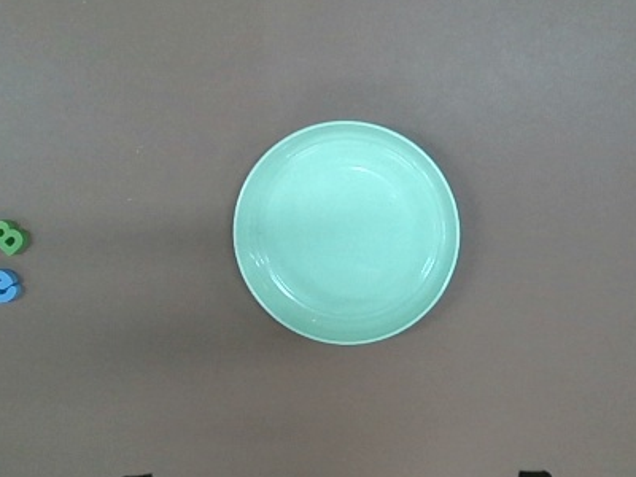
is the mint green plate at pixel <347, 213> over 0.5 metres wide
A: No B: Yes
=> A
